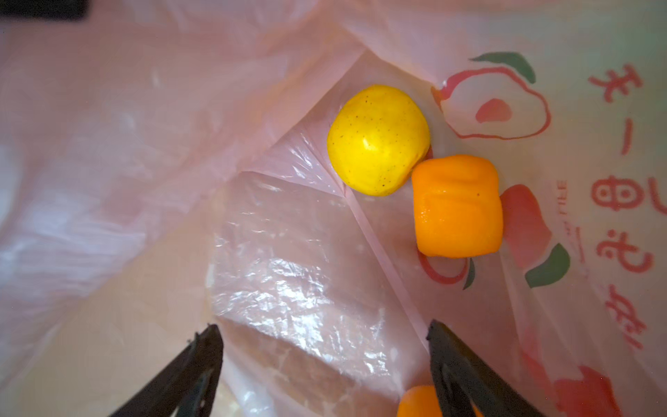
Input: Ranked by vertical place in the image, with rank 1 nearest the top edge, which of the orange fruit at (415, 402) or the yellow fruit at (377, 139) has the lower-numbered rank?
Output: the yellow fruit
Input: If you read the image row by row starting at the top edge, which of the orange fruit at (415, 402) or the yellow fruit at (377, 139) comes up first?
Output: the yellow fruit
